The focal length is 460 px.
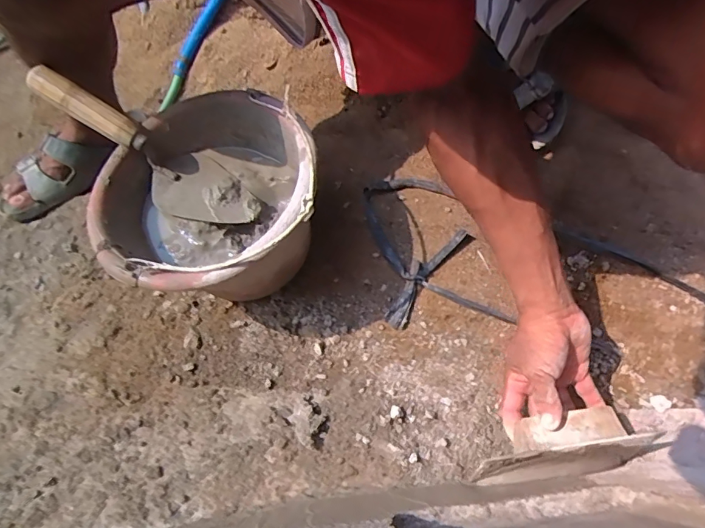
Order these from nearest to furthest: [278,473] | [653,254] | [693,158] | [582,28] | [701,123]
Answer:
[701,123], [693,158], [582,28], [278,473], [653,254]

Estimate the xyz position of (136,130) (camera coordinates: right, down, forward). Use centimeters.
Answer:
(-23.5, -14.5, 50.1)

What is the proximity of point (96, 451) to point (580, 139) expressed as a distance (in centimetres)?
67.9

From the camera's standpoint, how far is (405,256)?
0.569 m

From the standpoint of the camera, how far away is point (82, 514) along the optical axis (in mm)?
474

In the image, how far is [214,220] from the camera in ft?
1.748

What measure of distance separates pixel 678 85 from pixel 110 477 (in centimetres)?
62.6

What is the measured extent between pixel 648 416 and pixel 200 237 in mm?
525

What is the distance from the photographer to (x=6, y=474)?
49.1 cm

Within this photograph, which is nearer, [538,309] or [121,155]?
[538,309]

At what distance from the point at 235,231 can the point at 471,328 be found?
0.993 feet

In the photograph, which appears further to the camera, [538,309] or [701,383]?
[701,383]

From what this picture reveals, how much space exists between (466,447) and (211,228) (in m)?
0.375

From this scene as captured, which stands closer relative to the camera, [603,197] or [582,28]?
[582,28]

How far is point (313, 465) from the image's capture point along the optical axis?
0.493 metres

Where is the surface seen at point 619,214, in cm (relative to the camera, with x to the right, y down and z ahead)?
(33.0, -6.1, 56.2)

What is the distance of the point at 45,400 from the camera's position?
21.07 inches

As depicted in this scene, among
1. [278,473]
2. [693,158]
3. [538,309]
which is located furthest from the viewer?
[278,473]

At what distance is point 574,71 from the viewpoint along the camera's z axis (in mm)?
387

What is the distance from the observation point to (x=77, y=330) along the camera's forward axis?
575 mm

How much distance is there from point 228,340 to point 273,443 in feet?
0.444

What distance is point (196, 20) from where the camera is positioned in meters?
0.764

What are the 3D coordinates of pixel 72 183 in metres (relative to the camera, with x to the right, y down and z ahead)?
(-0.420, -0.120, 0.692)
